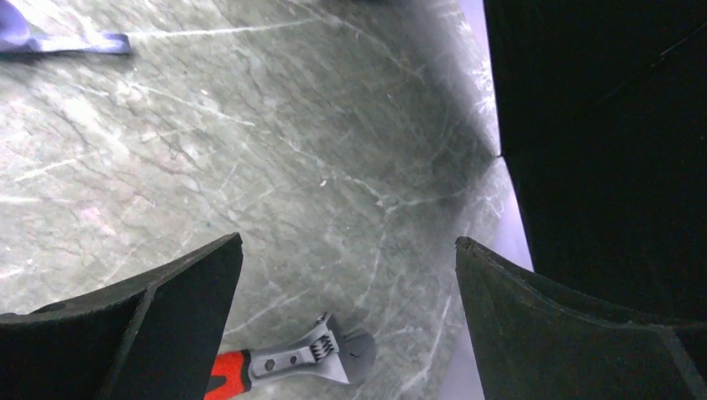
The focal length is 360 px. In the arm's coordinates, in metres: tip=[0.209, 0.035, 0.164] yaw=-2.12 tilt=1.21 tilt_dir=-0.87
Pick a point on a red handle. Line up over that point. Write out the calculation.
Red handle: pixel (228, 374)
Going straight down, the gripper lands at: (217, 259)
Offset right in the picture ≈ 0.009 m
Offset up in the picture ≈ -0.080 m
Picture right, in the arm's axes = (cos(yaw), sin(yaw)) = (cos(-2.12), sin(-2.12)) = (-0.522, -0.853)
Picture up, in the arm's axes = (-sin(yaw), cos(yaw)) = (0.853, -0.522)
Move = offset right × picture right + offset up × picture up = 0.009 × (-0.522, -0.853) + (-0.080) × (0.853, -0.522) = (-0.073, 0.034) m
New position = tip + move = (0.209, 0.035) + (-0.073, 0.034) = (0.136, 0.069) m
Distance to move = √((-0.073)² + 0.034²) = 0.081 m
Lined up before the move (within 0.02 m)? 0.081 ≥ 0.02, so no
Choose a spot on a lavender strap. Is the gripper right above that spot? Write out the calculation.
Lavender strap: pixel (59, 40)
Going straight down, the gripper lands at: (217, 259)
Offset right in the picture ≈ -0.114 m
Offset up in the picture ≈ 0.136 m
Picture right, in the arm's axes = (cos(yaw), sin(yaw)) = (cos(-2.12), sin(-2.12)) = (-0.522, -0.853)
Picture up, in the arm's axes = (-sin(yaw), cos(yaw)) = (0.853, -0.522)
Move = offset right × picture right + offset up × picture up = -0.114 × (-0.522, -0.853) + 0.136 × (0.853, -0.522) = (0.176, 0.026) m
New position = tip + move = (0.209, 0.035) + (0.176, 0.026) = (0.385, 0.061) m
Distance to move = √(0.176² + 0.026²) = 0.178 m
Lined up (within 0.02 m)? 0.178 ≥ 0.02, so no
